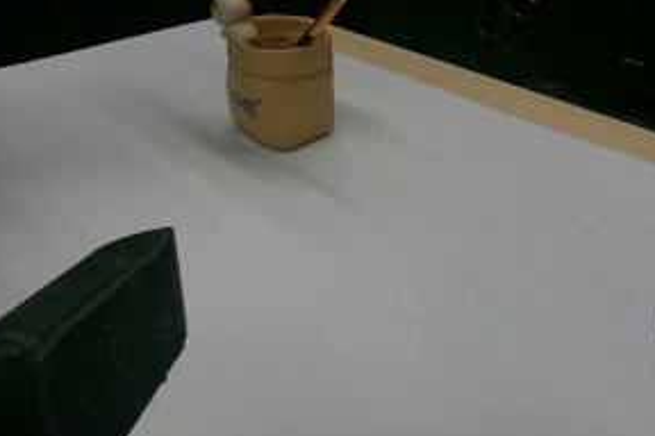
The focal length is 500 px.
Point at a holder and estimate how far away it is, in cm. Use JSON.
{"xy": [280, 85], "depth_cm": 33.2}
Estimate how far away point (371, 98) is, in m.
0.439
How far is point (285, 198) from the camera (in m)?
0.320
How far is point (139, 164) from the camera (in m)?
0.349
